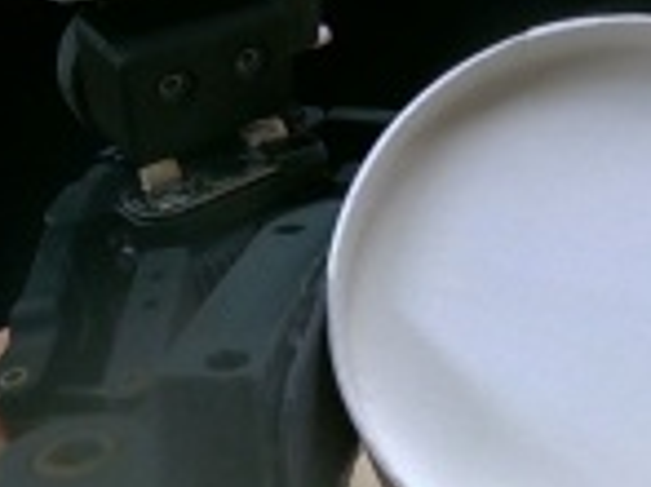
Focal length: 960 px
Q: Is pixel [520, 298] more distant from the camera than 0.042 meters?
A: yes
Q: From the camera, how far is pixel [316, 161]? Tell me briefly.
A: Approximately 0.235 meters.
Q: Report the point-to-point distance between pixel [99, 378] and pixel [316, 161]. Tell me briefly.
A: About 0.074 meters.
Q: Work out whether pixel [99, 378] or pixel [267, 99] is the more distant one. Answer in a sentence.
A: The more distant is pixel [267, 99].
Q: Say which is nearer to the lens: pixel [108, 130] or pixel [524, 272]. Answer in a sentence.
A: Pixel [524, 272] is closest.
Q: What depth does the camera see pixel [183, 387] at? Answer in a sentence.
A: It's roughly 0.074 meters from the lens.
